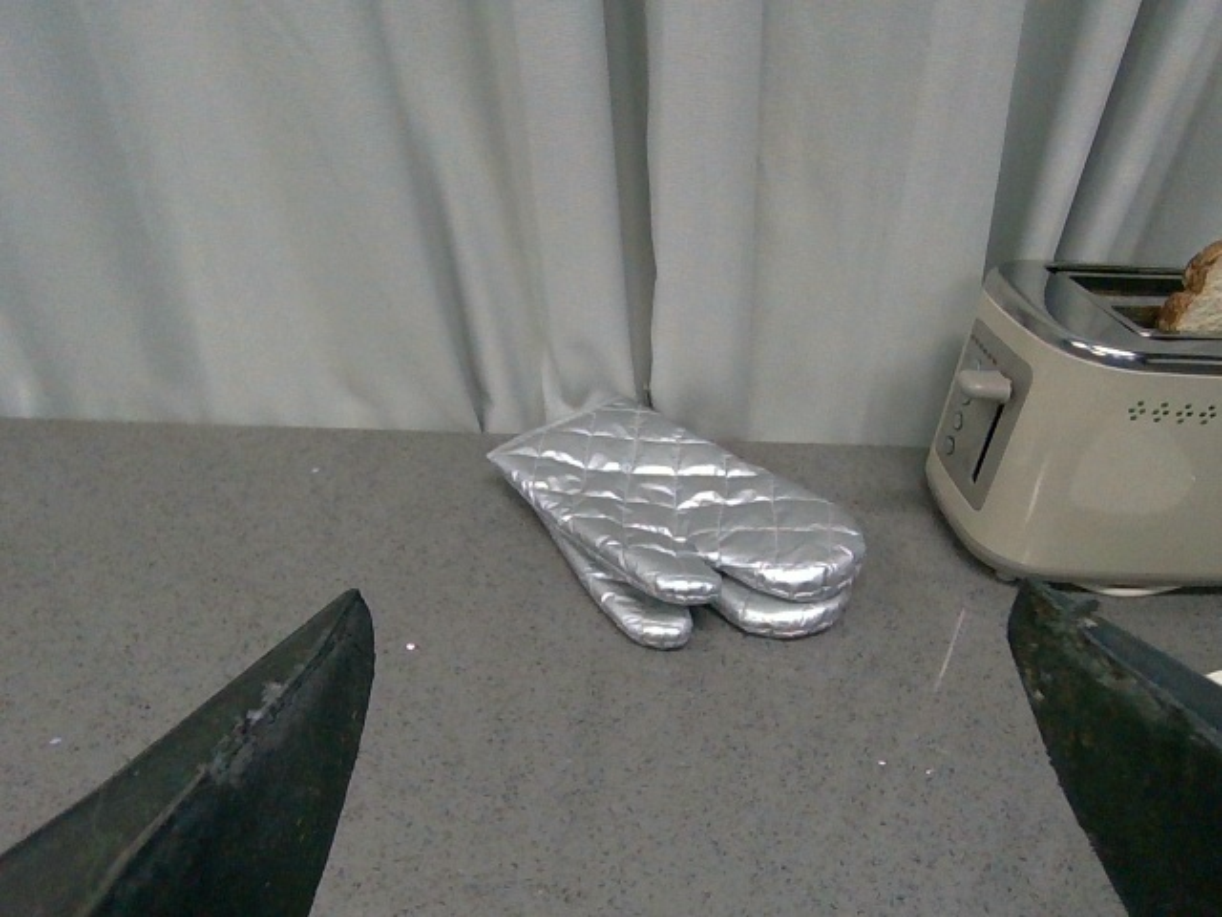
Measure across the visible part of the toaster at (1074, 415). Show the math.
True size ≈ 23.9 cm
Edges: (1074, 264), (1074, 581)
Size in pixels = 581 - 264 = 317 px
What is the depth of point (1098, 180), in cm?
57.9
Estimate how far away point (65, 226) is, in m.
0.593
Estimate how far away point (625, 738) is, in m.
0.419
